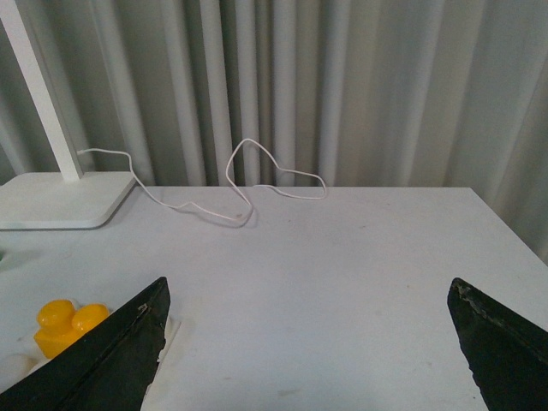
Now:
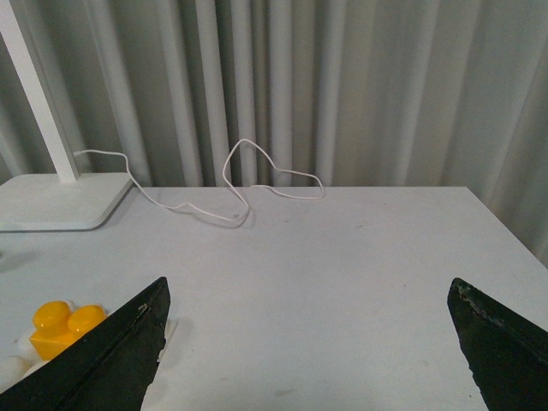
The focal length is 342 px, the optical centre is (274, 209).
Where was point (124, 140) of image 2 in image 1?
[128, 139]
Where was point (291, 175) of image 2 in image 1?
[294, 175]
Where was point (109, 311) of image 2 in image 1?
[112, 310]
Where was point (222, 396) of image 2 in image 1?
[225, 396]
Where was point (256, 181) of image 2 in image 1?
[259, 181]
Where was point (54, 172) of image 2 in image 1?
[57, 171]
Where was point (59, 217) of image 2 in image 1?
[63, 215]
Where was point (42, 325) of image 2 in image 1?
[46, 324]
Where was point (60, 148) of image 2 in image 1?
[64, 147]
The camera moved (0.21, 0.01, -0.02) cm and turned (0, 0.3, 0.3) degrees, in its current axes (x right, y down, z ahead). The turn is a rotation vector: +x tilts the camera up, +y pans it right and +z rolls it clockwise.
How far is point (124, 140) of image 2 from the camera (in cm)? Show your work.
Match in image 1: (128, 139)
Lens distortion: small
Corrected for the turn = (128, 139) rotated by (0, -0.3, -0.3) degrees = (126, 140)
Parallax in x = 126 - 124 = 2 px, too small to triangulate
Depth by eye ≈ 57.2 cm
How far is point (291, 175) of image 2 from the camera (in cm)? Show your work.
Match in image 1: (294, 175)
Lens distortion: small
Corrected for the turn = (294, 175) rotated by (0, -0.3, -0.3) degrees = (292, 175)
Parallax in x = 292 - 291 = 1 px, too small to triangulate
Depth by eye ≈ 59.0 cm
